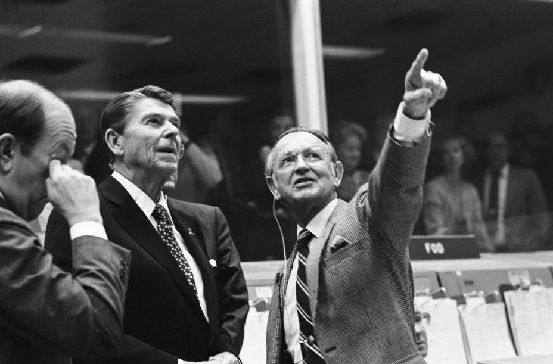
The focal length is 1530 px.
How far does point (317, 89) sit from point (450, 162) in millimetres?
2865

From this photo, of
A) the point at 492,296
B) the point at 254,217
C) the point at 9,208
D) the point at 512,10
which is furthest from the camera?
the point at 512,10

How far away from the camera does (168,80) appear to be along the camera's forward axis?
30.2 feet

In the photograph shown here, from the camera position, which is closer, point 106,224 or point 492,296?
point 106,224

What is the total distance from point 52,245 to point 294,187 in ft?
3.23

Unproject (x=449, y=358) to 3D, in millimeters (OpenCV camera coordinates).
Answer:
(750, 767, 6646)

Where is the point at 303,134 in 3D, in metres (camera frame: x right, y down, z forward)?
(0.09, -0.15, 4.90)

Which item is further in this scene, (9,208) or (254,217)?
(254,217)

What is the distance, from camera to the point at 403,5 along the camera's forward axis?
977 cm

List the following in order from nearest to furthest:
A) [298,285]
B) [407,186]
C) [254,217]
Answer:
[407,186], [298,285], [254,217]

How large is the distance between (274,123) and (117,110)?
4355 millimetres

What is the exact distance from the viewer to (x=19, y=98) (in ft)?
10.3

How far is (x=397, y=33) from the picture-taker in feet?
33.0

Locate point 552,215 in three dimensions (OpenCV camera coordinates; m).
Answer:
(2.00, 0.25, 11.06)

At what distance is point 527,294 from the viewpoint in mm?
7376

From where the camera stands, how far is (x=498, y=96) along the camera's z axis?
11.9 m

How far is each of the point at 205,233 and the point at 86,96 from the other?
121 inches

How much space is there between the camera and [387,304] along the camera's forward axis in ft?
13.5

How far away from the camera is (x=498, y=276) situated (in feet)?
24.5

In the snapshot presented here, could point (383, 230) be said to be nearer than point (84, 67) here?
Yes

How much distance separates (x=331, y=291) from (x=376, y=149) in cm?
522

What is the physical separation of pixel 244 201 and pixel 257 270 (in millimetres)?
1617

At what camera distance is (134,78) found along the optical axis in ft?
28.8
